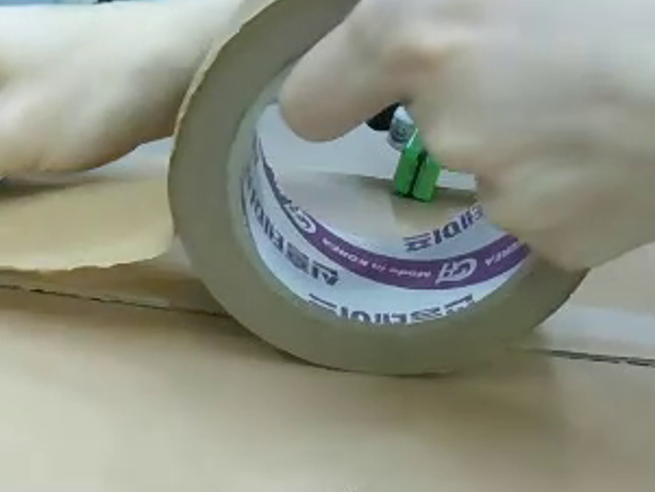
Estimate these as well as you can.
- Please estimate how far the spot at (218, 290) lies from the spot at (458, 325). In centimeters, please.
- 6.7 cm
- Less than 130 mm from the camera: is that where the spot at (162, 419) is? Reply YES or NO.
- NO
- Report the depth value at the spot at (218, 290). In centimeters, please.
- 21.2 cm
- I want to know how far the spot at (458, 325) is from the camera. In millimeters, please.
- 216 mm
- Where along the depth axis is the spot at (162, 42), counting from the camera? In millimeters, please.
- 234 mm
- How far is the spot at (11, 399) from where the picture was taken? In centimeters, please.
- 19.3 cm
